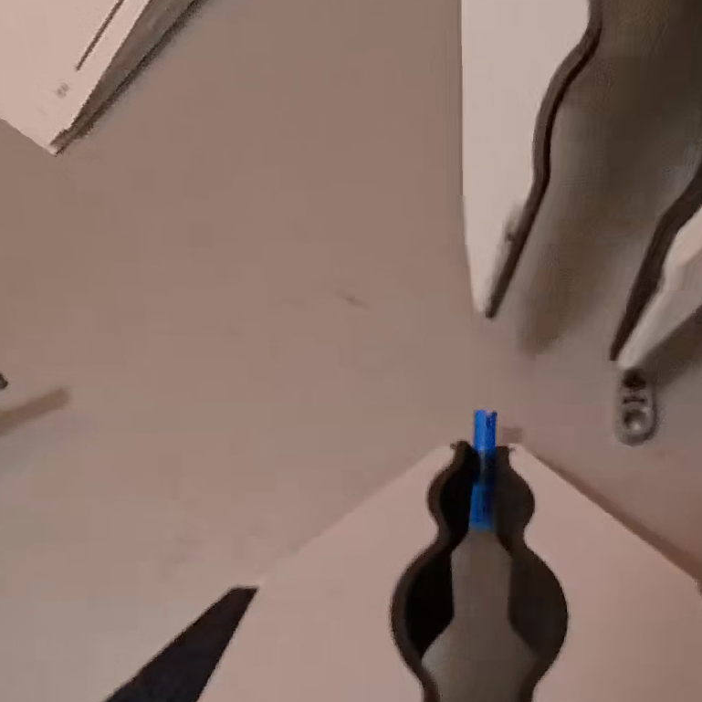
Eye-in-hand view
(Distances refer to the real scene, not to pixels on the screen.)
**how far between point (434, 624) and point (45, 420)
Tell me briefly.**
~4.8 inches

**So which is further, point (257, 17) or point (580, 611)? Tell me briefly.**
That's point (257, 17).

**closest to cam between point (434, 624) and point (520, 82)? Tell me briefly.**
Point (434, 624) is in front.

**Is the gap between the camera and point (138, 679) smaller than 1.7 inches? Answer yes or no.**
no

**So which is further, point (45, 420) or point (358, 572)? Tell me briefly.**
Point (45, 420), by depth.

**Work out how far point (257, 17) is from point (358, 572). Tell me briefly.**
Somewhere around 6.8 inches.

